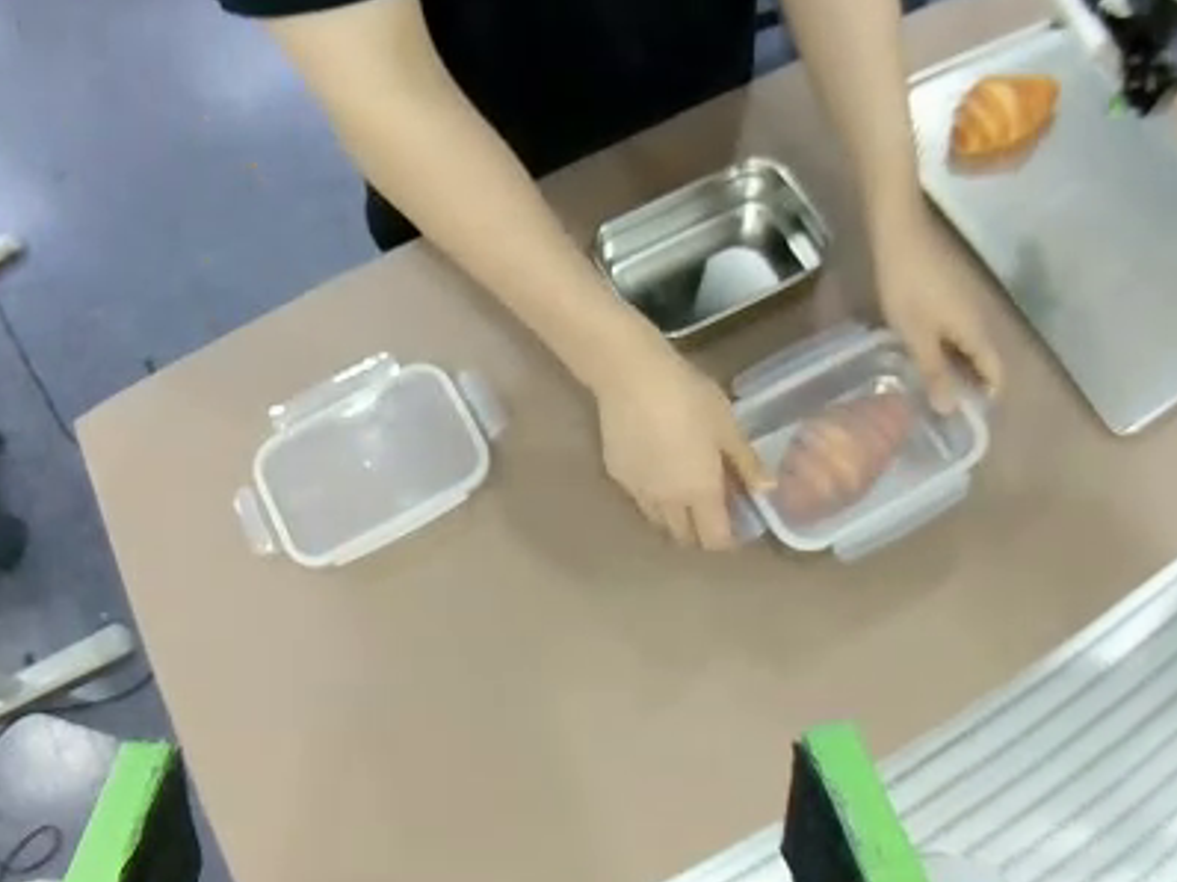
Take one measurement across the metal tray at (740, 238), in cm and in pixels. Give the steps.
Actual size ~ 11.6 cm
Edges: (685, 188), (741, 309)
Size in pixels = sqrt((741 - 685)**2 + (309 - 188)**2) = 133 px
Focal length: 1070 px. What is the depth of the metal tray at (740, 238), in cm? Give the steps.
Distance from the camera = focal length * actual size / size in pixels = 1070 * 11.6 / 133 = 93.3 cm
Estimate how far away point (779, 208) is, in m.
0.913
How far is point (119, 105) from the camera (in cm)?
236.8
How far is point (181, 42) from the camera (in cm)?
242.0
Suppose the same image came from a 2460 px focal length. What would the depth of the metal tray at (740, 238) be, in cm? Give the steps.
Distance from the camera = focal length * actual size / size in pixels = 2460 * 11.6 / 133 = 214.6 cm
